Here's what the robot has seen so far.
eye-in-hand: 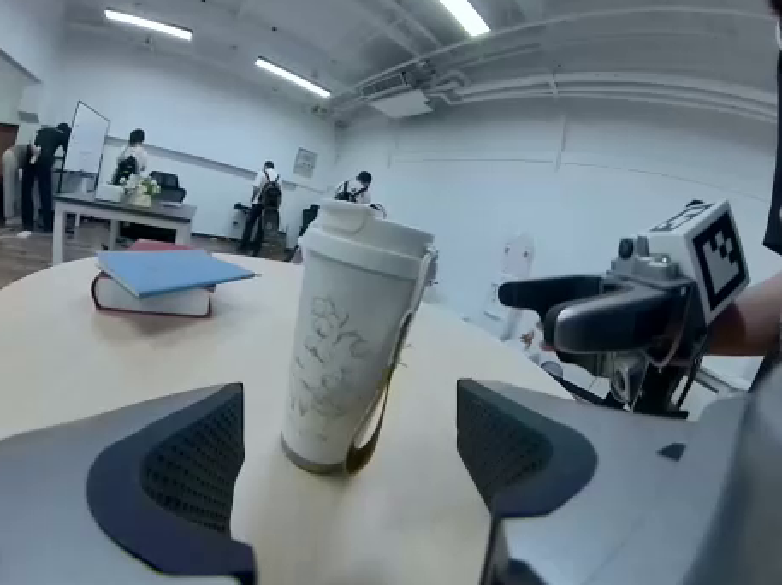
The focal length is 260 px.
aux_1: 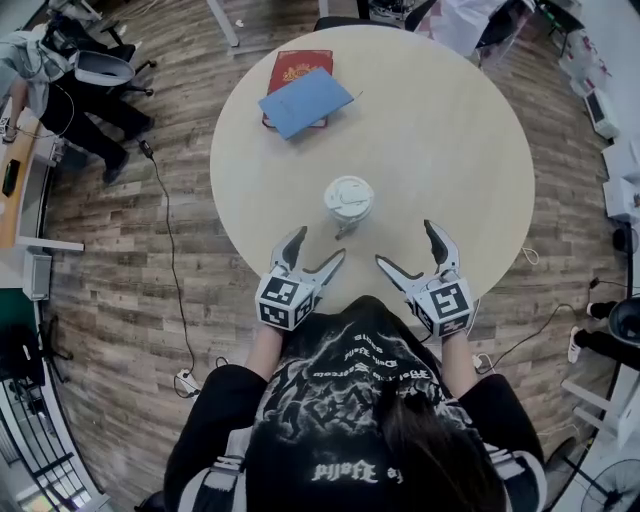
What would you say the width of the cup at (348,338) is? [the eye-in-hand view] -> 6.8 cm.
